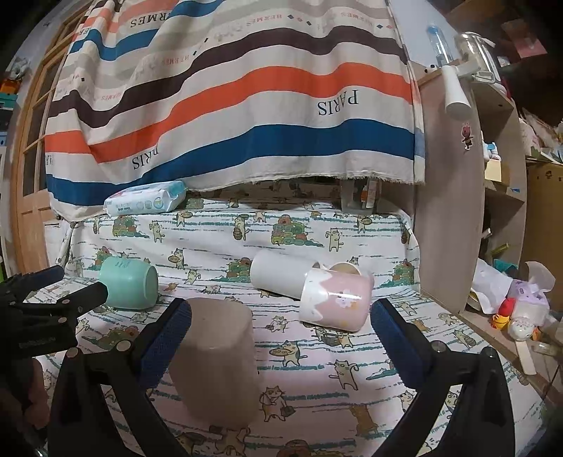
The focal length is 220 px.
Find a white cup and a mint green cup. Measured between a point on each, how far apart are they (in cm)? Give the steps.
White cup: at (278, 273), depth ≈ 37.4 cm
Mint green cup: at (130, 280), depth ≈ 27.1 cm
Gap in the image plane ≈ 22.9 cm
Depth gap = 37.4 − 27.1 = 10.3 cm
Distance = √(gap in the image plane² + depth gap²) = √(22.9² + 10.3²) = 25.1 cm
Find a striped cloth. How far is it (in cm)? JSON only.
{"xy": [215, 94], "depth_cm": 39.6}
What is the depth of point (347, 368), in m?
0.211
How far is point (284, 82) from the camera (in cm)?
35.9
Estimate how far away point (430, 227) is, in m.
0.388
